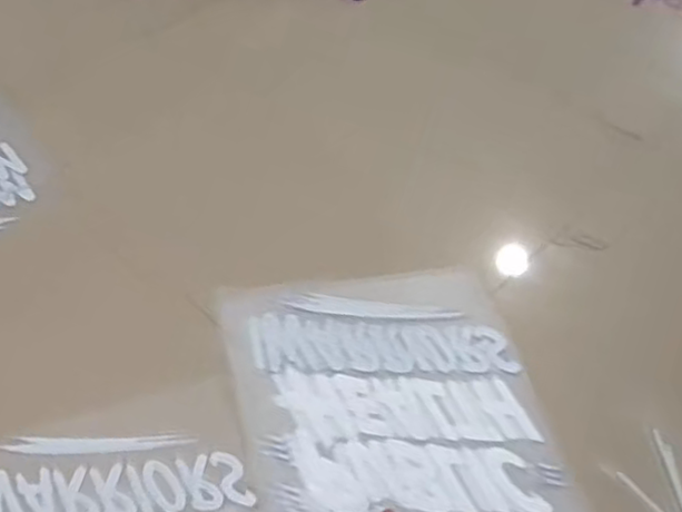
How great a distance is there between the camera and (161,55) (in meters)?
1.16

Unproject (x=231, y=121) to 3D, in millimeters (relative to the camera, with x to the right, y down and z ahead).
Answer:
(-175, -214, 1174)

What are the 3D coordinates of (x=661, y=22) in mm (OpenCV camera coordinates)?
(506, -378, 1293)

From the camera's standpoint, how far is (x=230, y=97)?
3.955 ft

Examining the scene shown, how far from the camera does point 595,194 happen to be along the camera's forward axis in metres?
1.08

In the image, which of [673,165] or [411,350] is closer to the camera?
[411,350]

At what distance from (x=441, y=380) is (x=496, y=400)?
0.06 metres

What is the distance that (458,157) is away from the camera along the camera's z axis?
1.18 meters

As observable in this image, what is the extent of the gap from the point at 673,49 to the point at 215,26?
0.72 meters

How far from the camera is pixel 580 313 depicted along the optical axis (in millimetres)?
901

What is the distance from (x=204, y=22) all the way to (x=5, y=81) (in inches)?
13.11

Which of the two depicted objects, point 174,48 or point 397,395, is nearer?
point 397,395

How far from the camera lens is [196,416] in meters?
0.74

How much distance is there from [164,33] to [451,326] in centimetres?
66.8

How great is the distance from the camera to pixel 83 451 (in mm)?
683

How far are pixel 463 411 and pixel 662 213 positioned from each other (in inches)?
17.24

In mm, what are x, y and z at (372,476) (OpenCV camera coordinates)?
(25, 204, 718)

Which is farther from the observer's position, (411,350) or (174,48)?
(174,48)

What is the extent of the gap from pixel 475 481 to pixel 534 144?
1.959 ft

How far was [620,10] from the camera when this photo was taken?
1299 millimetres

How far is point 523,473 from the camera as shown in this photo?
74.7cm
